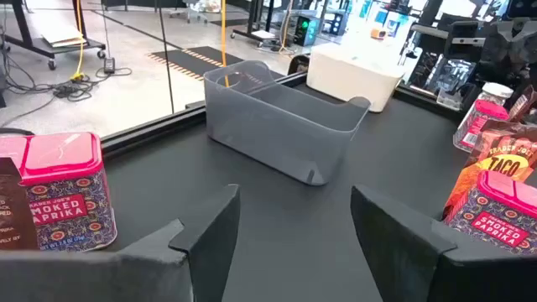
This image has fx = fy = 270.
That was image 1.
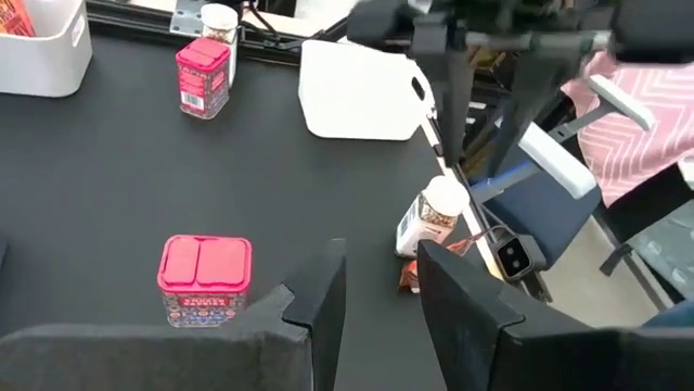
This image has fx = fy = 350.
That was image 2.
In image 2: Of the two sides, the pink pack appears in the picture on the left.
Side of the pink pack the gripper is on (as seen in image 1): right
